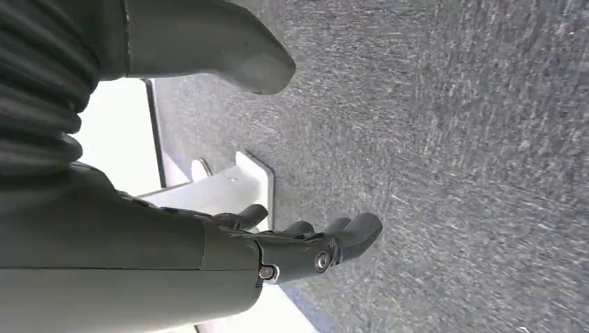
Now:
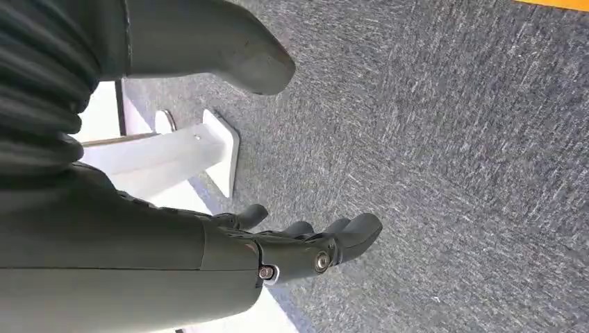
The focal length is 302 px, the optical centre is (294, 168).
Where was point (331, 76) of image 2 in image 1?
[360, 97]
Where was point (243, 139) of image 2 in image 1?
[277, 175]
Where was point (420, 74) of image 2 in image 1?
[456, 76]
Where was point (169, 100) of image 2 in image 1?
[203, 148]
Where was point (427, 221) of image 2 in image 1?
[493, 236]
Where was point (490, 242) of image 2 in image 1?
[581, 252]
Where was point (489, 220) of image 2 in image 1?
[573, 226]
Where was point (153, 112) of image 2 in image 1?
[189, 163]
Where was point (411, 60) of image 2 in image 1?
[443, 63]
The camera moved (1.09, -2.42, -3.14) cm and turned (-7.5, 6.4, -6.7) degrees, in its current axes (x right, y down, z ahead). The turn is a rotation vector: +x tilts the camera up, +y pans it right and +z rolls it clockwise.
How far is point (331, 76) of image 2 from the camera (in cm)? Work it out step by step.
Match in image 1: (360, 97)
Lens distortion: small
Without the rotation = (360, 97) rotated by (7.5, -6.4, 6.7) degrees = (337, 62)
Disparity in y = 62 − 76 = -14 px
Pixels from centre = 62 − 168 = -106 px
Depth = (focal length × move down − pixels from centre × move ahead) / disparity = (302 × (-2.42) − (-106) × (-3.14)) / (-14) = (-730.84 − 332.84) / (-14) = -1063.68 / (-14) = 76.0 cm
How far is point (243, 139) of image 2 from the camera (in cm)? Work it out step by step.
Match in image 1: (277, 175)
Lens distortion: small
Without the rotation = (277, 175) rotated by (7.5, -6.4, 6.7) degrees = (244, 131)
Disparity in y = 131 − 139 = -8 px, too small to triangulate
Depth by eye ≈ 116.1 cm
